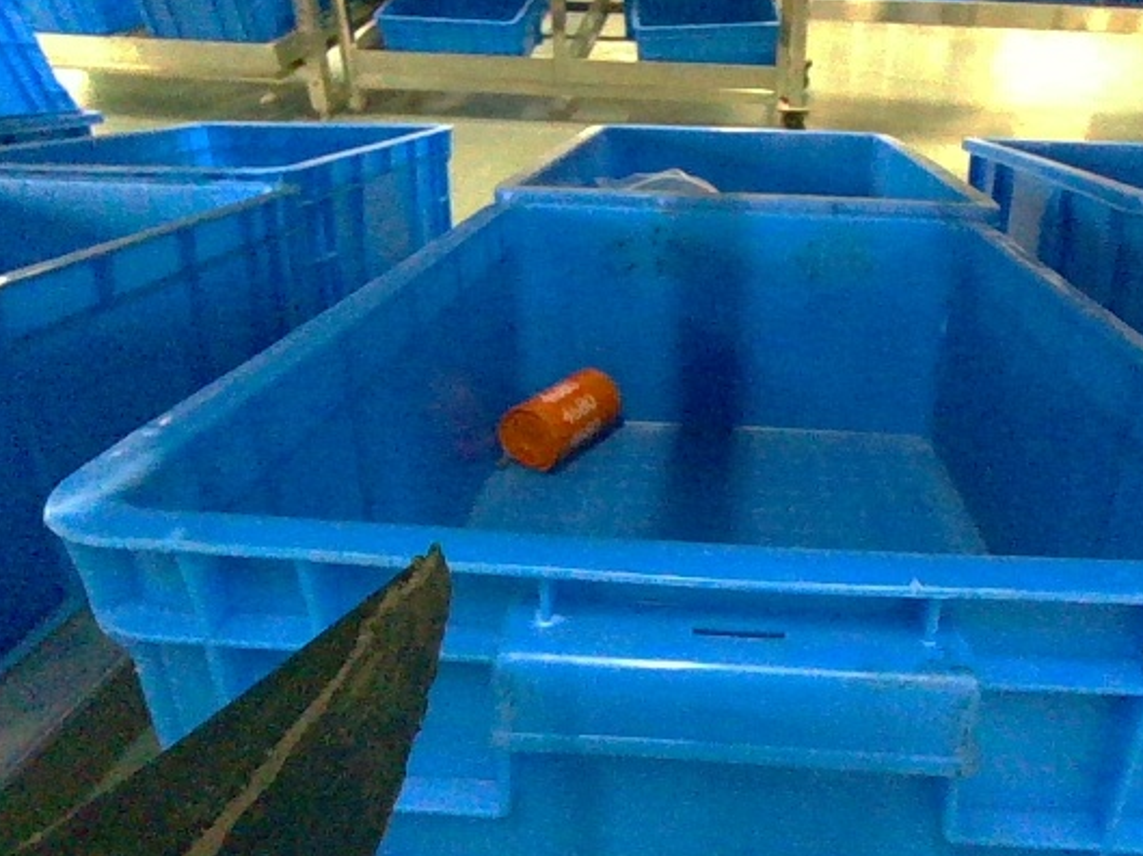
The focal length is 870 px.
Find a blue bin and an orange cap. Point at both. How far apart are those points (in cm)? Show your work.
Blue bin: pixel (815, 632), depth: about 18.8 cm
Orange cap: pixel (549, 426), depth: about 54.3 cm
Offset across the image: about 12.2 cm
Depth offset = 54.3 - 18.8 = 35.5 cm
Straight-line distance = sqrt(offset across the image^2 + depth offset^2) = sqrt(12.2^2 + 35.5^2) = 37.5 cm
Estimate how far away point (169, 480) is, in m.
0.225
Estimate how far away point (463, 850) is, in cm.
22.4
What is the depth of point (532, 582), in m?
0.189
